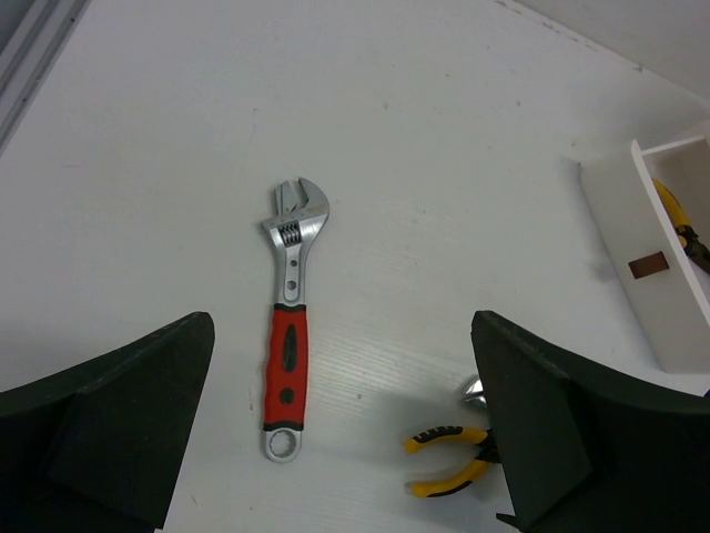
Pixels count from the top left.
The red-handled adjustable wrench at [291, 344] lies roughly 234 mm from the fingertips.
